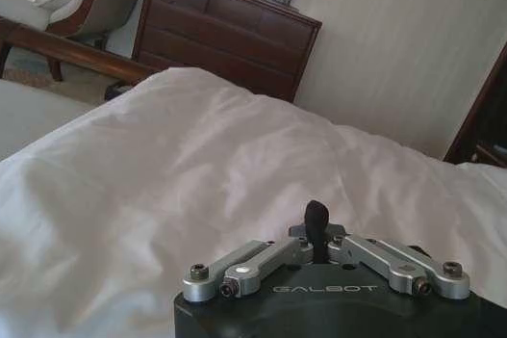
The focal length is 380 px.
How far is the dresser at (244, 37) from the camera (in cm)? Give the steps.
Actual size ≈ 112.9 cm
Edges: (141, 11), (309, 54)
Size in pixels = √((309 - 141)² + (54 - 11)²) = 173 px
Distance = focal length · actual size / size in pixels = 380 · 112.9 / 173 = 248.0 cm
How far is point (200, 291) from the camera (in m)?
0.127
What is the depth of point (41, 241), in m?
0.340
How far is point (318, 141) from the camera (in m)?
0.948
